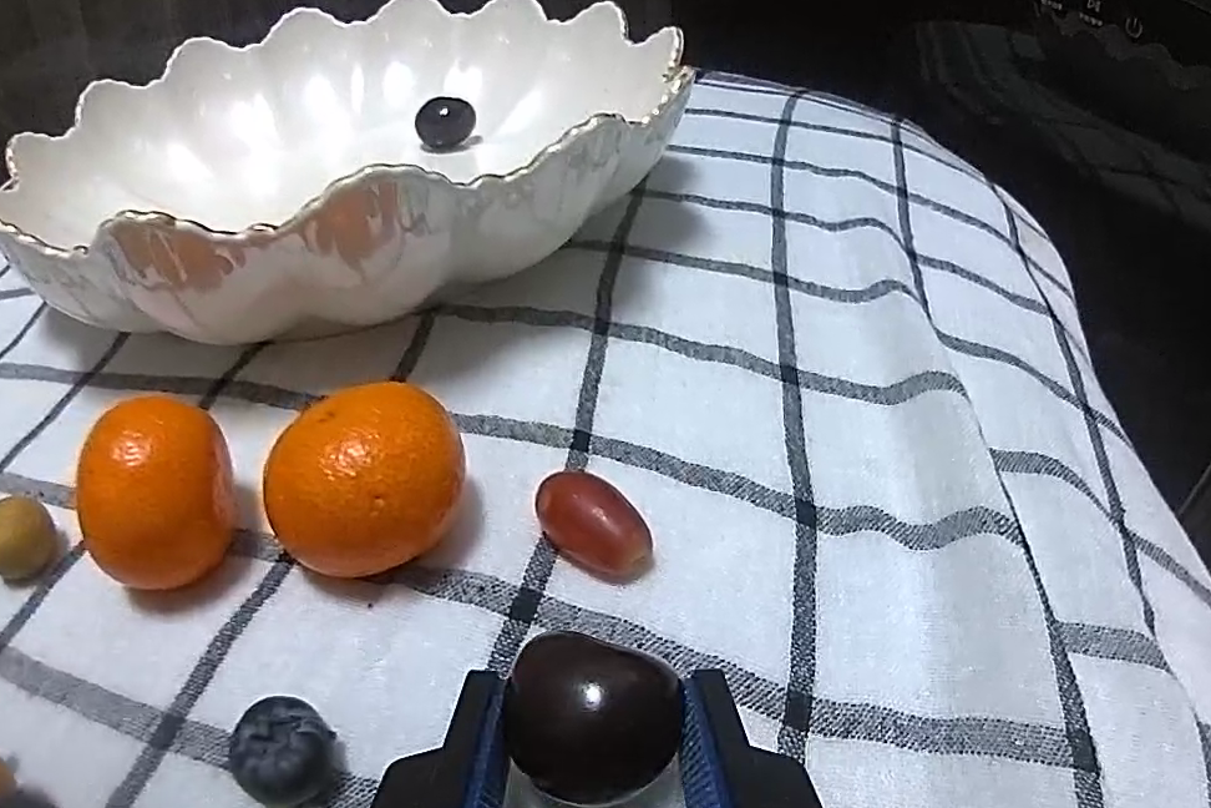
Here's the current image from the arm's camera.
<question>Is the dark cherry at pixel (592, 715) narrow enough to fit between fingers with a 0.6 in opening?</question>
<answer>No</answer>
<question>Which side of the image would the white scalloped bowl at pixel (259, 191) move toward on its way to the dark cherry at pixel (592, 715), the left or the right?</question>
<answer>Right</answer>
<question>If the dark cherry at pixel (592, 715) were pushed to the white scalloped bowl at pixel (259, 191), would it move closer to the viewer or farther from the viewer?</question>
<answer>Farther</answer>
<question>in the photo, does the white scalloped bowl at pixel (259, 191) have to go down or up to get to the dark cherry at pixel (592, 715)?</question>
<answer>Down</answer>
